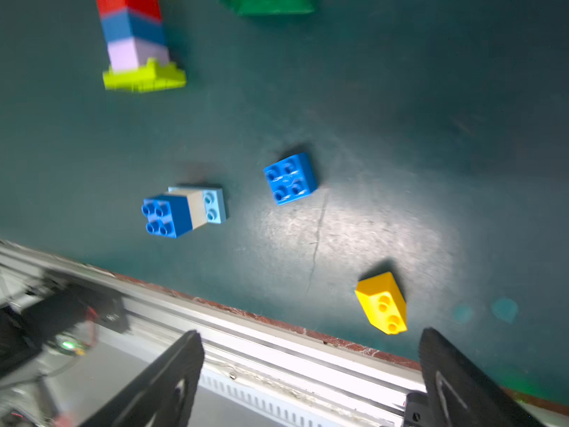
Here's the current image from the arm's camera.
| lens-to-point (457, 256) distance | 16.9 cm |
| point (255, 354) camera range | 30.0 cm |
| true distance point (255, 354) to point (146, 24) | 33.1 cm |
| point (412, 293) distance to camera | 19.2 cm |
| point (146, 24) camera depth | 20.7 cm |
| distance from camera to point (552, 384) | 16.5 cm |
